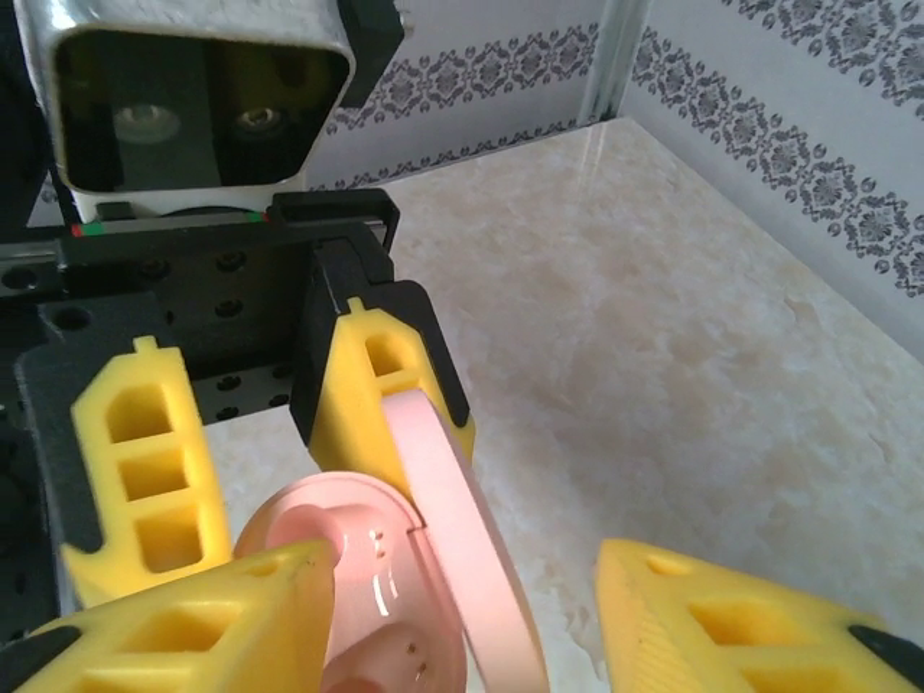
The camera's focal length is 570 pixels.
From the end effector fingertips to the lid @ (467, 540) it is 0.6 centimetres.
